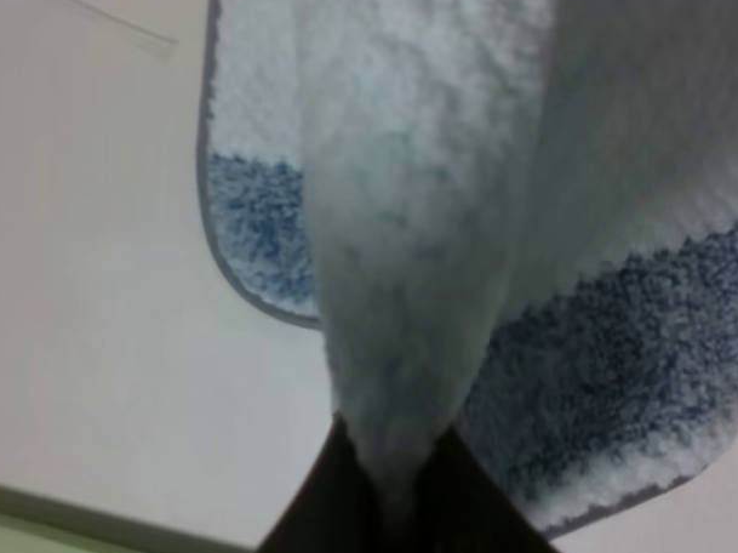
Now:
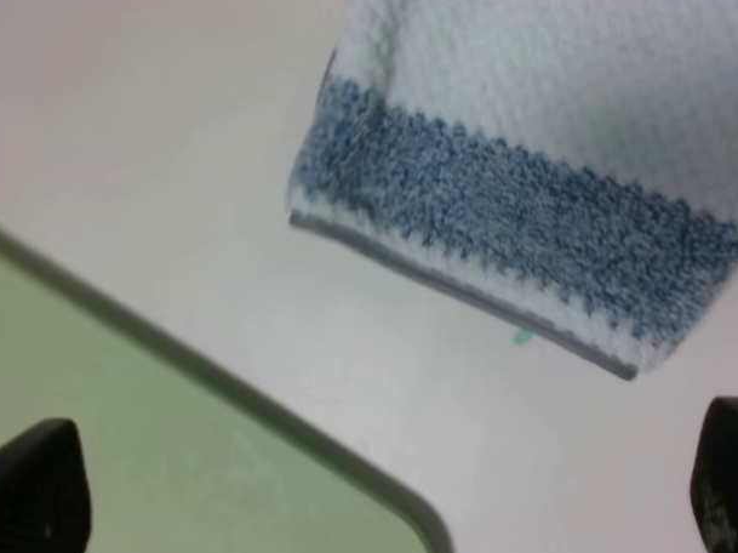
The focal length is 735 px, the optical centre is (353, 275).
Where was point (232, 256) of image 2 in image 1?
[181, 406]
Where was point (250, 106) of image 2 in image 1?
[122, 234]
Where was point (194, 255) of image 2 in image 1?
[141, 419]
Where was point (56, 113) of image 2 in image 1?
out of view
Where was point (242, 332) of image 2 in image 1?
[231, 484]
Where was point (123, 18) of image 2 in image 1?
out of view
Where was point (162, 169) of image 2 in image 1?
[63, 338]
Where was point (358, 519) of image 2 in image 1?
out of view
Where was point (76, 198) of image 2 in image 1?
out of view
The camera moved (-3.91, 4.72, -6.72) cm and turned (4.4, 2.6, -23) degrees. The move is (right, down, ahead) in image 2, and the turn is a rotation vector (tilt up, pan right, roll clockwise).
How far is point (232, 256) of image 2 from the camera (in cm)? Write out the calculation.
Match in image 1: (181, 406)
Lens distortion: small
Corrected for the turn = (181, 406) rotated by (-4.4, -2.6, 23) degrees = (94, 379)
Shift in x = 94 - 232 = -138 px
Pixels from centre = 94 - 353 = -259 px
Depth = (focal length * move right - pixels from centre * move ahead) / shift = (735 * (-3.91) - (-259) * (-6.72)) / (-138) = (-2873.85 - 1740.48) / (-138) = -4614.33 / (-138) = 33.4 cm
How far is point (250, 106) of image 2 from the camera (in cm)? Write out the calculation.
Match in image 1: (122, 234)
Lens distortion: small
Corrected for the turn = (122, 234) rotated by (-4.4, -2.6, 23) degrees = (111, 194)
Shift in x = 111 - 250 = -139 px
Pixels from centre = 111 - 353 = -242 px
Depth = (focal length * move right - pixels from centre * move ahead) / shift = (735 * (-3.91) - (-242) * (-6.72)) / (-139) = (-2873.85 - 1626.24) / (-139) = -4500.09 / (-139) = 32.4 cm
